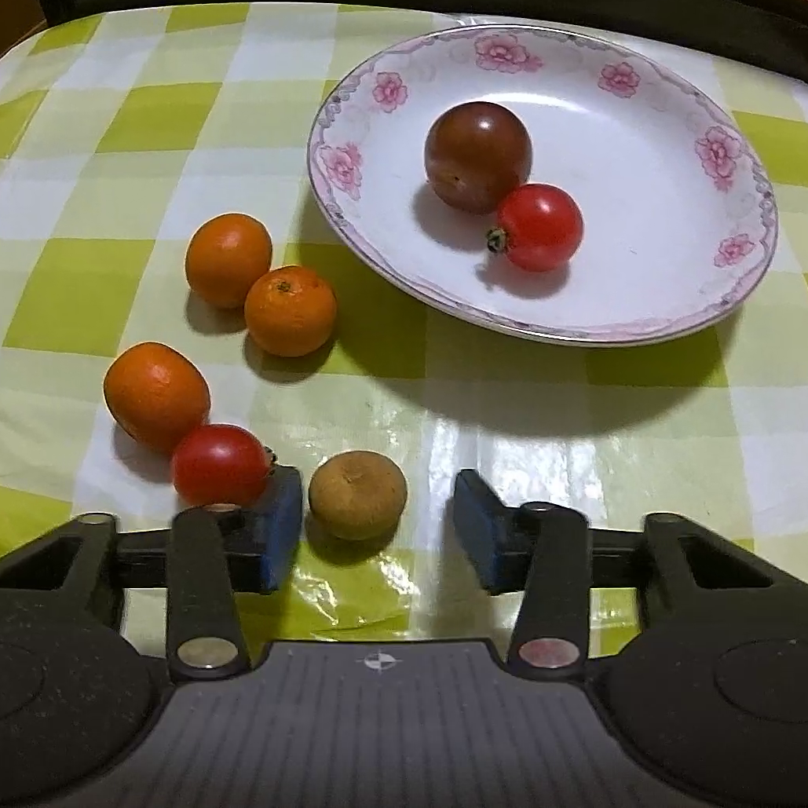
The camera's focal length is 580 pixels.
1. A curtain drawn sideways across the camera's view hides the red cherry tomato at (538, 232) sooner than the small brown round fruit at (360, 487). Was it drawn from the left or right?
right
2. With x increasing to the right across the image, is the x-coordinate of the red cherry tomato at (538, 232) greater than that of the small brown round fruit at (360, 487)?
yes
3. Cropping away the upper part of the picture bit by bit, which of the small brown round fruit at (360, 487) or the red cherry tomato at (538, 232) is the last to remain?
the small brown round fruit
